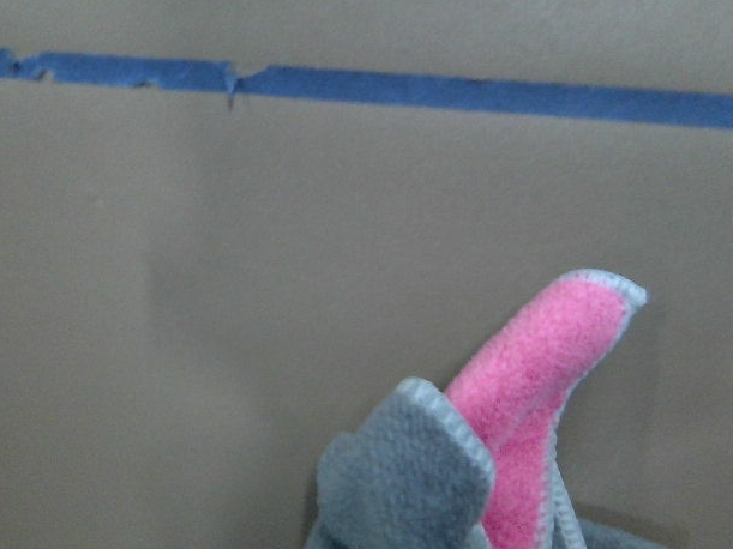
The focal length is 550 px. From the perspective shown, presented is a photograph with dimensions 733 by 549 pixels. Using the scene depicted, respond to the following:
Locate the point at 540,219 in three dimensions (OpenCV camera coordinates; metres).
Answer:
(0.054, -0.017, 0.171)

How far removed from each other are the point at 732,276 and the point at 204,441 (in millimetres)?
177

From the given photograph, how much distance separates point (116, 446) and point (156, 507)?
0.026m

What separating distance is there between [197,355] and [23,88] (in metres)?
0.109

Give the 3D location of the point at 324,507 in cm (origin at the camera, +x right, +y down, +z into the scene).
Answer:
(-1.1, 6.3, 15.1)

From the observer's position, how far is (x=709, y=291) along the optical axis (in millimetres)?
167

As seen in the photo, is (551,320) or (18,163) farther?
(18,163)

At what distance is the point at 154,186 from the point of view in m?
0.185

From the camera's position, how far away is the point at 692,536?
17.4cm

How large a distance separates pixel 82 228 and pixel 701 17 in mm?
205

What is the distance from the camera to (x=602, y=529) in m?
0.174

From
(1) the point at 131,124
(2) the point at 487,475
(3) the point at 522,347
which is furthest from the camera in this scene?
(1) the point at 131,124

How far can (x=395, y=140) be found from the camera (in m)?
0.174

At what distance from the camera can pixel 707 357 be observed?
169mm

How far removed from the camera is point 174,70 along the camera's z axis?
7.10 inches

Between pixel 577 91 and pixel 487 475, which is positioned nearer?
pixel 487 475

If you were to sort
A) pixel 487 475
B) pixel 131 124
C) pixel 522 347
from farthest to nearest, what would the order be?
pixel 131 124
pixel 522 347
pixel 487 475

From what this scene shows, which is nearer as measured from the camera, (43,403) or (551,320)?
(551,320)

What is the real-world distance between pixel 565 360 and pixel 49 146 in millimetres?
181

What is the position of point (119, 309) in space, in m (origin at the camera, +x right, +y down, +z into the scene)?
(-0.085, 0.012, 0.191)

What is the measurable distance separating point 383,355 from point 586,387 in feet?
0.211

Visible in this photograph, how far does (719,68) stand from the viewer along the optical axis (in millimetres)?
160

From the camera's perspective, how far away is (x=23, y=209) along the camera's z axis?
19.2 centimetres
